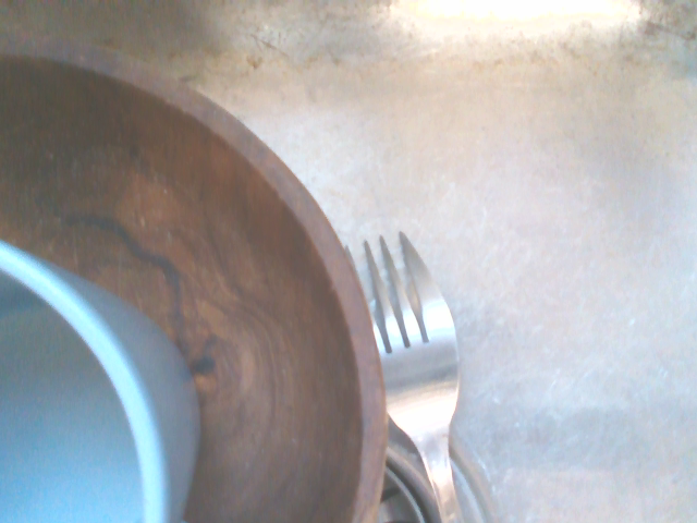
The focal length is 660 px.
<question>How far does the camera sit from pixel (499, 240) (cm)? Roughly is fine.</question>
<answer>22cm</answer>
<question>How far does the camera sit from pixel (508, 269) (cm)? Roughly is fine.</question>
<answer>22cm</answer>
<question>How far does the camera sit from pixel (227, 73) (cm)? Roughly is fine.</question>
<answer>22cm</answer>
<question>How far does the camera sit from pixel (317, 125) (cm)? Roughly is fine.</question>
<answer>22cm</answer>
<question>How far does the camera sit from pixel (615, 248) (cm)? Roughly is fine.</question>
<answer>22cm</answer>
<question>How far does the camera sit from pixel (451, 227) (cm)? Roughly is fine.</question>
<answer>22cm</answer>
